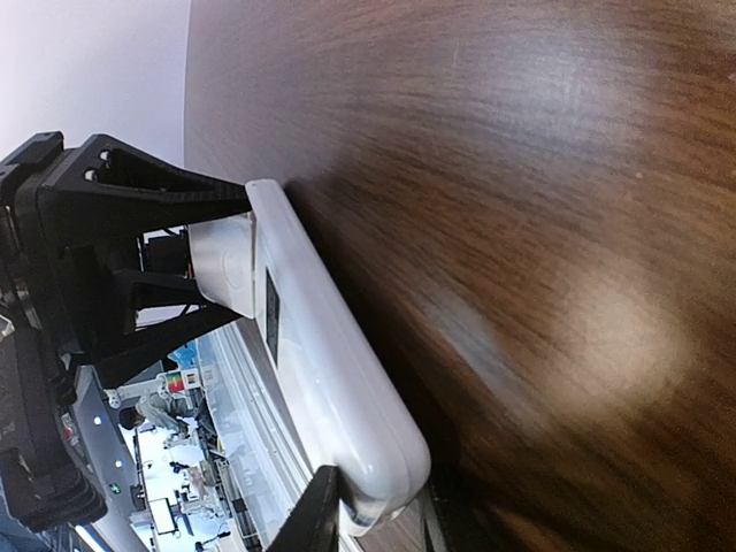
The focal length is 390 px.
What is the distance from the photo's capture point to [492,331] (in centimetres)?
7.2

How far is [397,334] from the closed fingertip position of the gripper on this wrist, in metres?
0.04

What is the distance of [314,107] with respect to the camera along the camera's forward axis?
12.4 cm

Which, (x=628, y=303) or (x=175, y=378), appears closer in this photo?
(x=628, y=303)

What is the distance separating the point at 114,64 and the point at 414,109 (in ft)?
2.15

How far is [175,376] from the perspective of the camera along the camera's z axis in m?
0.90

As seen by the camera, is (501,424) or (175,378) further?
(175,378)

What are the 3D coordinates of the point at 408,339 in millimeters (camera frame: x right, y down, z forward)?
(9, 17, 96)

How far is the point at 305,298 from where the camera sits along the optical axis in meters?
0.10

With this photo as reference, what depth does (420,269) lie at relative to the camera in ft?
0.29

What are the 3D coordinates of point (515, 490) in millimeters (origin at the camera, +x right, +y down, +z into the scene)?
(30, 46, 70)

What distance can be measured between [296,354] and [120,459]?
4776 mm

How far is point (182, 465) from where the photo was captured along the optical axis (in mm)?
3094

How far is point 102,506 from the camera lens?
0.07 m

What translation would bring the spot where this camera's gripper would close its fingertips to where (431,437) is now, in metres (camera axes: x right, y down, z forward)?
(0.013, -0.013, 0.001)

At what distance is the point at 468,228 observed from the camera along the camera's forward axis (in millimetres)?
73

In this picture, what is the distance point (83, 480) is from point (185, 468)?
388.0 centimetres

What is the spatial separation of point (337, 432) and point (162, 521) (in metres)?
3.78

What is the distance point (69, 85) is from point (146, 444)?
13.457 feet

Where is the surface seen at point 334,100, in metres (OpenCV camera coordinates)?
(-0.012, -0.053, 0.111)

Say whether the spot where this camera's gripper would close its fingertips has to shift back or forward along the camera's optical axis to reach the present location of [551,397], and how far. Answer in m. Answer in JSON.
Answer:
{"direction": "back", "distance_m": 0.031}

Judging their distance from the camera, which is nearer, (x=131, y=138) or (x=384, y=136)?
(x=384, y=136)

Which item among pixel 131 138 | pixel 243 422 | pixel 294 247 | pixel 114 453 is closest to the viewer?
pixel 294 247

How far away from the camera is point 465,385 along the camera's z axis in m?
0.08

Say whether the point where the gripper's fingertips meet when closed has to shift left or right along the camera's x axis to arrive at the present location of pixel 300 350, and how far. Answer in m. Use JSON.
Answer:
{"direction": "left", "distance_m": 0.021}

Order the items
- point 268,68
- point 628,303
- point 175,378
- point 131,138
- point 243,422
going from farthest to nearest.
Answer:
point 175,378, point 131,138, point 243,422, point 268,68, point 628,303

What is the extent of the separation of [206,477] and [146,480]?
75.5 centimetres
